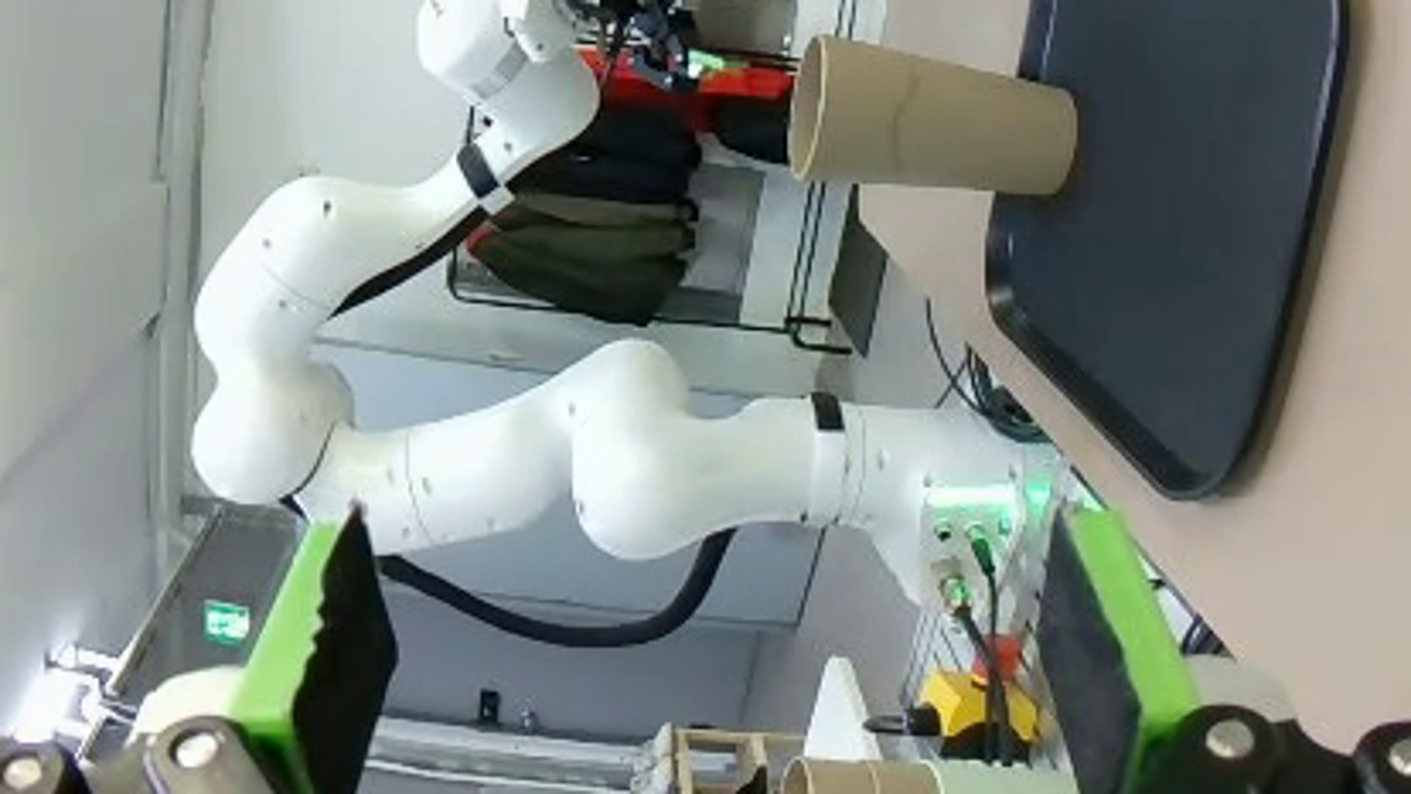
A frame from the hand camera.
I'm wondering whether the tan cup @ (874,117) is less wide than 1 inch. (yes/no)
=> No.
